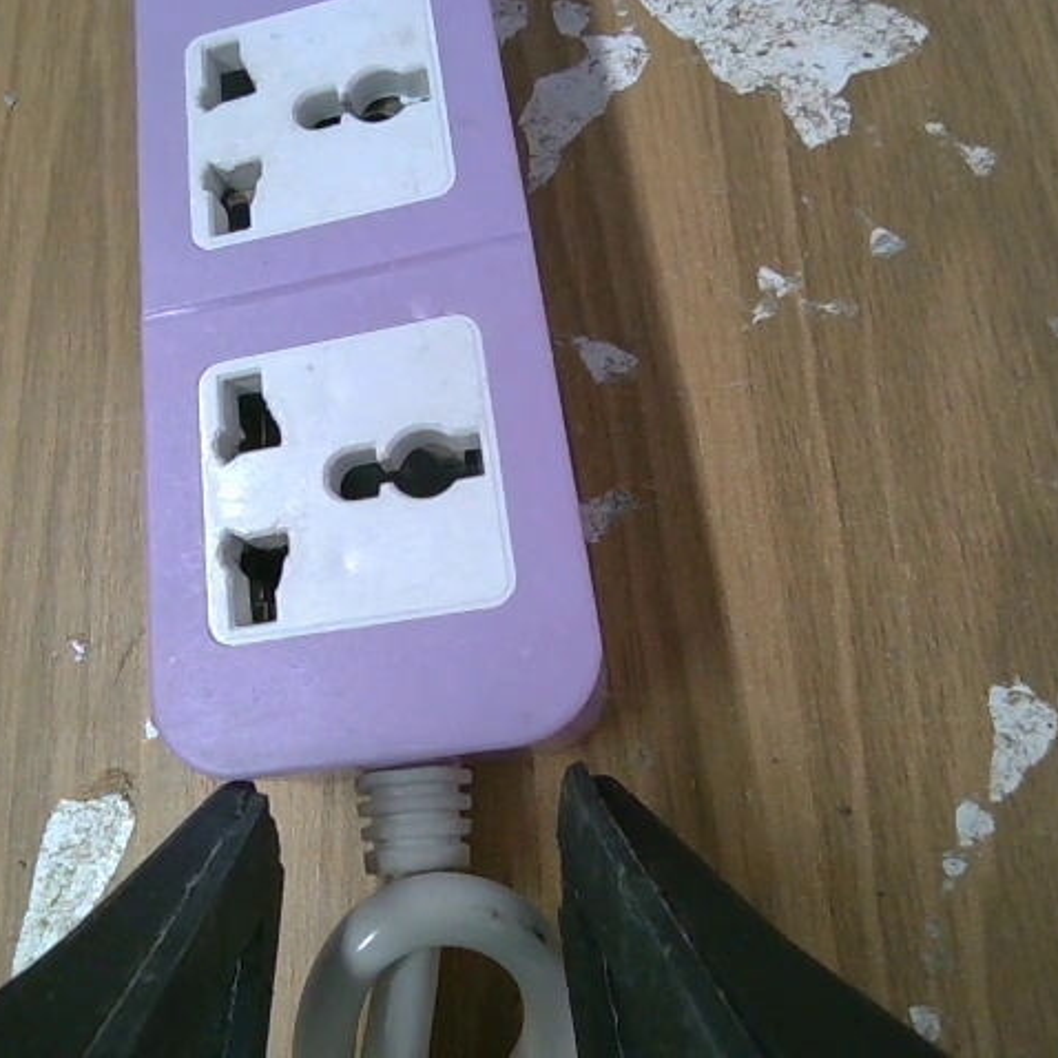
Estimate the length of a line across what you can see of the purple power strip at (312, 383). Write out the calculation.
Actual size ≈ 4.8 cm
Opposite edges: (143, 387), (555, 378)
Apparent size = √((555 − 143)² + (387 − 378)²) = 412 px
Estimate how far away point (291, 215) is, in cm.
10.4
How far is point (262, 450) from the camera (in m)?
0.103
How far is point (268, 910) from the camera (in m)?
0.089
